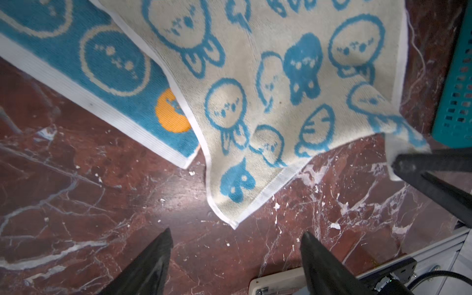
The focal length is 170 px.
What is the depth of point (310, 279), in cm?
8.2
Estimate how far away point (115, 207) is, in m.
0.171
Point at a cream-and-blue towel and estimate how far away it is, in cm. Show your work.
Position in the image: (63, 41)
Opposite edges: (80, 105), (125, 34)
Span in the image = √((125 − 80)² + (105 − 34)²) = 84 px
True span ≈ 6.7 cm
Distance from the camera = focal length × true span / span in the image = 170 × 6.7 / 84 = 13.6 cm
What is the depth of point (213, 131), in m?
0.171
